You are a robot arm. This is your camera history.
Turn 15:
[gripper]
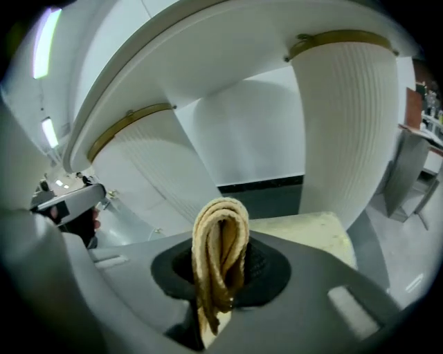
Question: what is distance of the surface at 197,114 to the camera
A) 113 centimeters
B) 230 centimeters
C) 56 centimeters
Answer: C)

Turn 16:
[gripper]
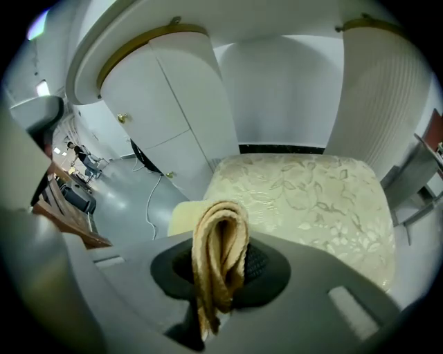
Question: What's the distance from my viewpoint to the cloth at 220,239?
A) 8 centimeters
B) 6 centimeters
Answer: A)

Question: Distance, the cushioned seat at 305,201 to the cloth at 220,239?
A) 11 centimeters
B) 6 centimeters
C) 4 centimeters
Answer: A)

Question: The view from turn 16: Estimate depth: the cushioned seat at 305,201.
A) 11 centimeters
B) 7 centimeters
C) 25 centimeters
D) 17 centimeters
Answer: A)

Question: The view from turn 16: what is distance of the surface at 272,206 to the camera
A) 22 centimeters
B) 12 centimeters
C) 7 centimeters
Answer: B)

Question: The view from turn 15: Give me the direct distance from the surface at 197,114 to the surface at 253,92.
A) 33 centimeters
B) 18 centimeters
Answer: A)

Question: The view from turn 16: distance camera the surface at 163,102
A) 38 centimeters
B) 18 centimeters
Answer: B)

